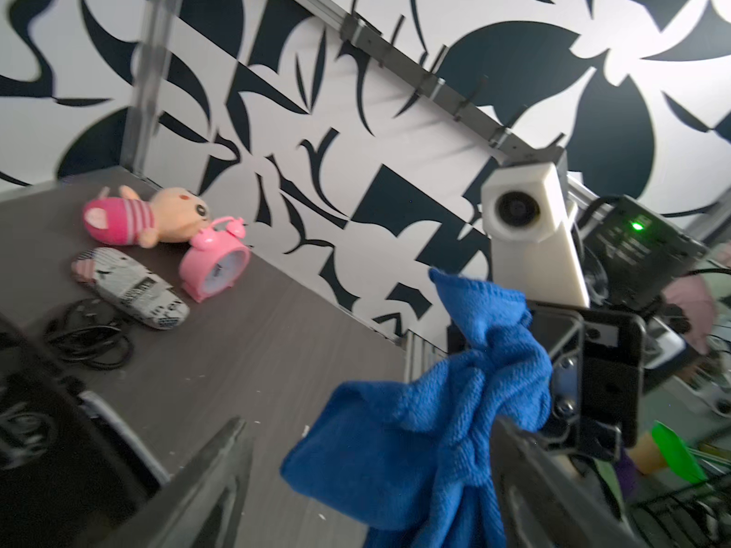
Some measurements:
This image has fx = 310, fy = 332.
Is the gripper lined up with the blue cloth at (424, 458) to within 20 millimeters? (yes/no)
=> no
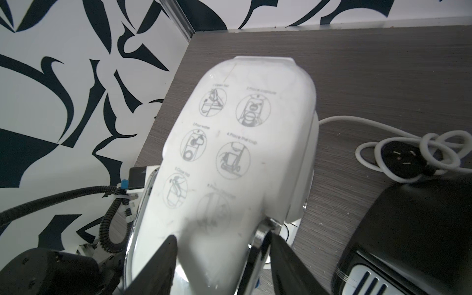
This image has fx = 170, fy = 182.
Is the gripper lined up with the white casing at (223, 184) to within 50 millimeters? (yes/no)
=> yes
